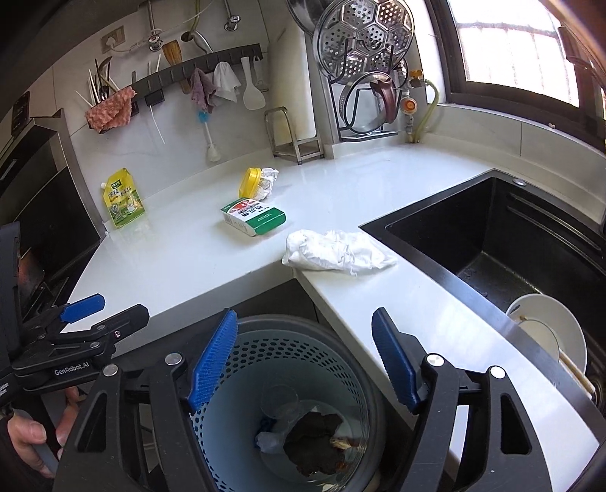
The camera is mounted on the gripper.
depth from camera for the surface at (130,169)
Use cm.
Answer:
~56.6 cm
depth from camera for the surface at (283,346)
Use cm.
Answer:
~30.6 cm
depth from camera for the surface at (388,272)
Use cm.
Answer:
~21.4 cm
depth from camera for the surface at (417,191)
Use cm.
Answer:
~34.5 cm
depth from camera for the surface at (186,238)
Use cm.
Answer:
~37.5 cm
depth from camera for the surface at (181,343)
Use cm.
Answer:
~26.9 cm
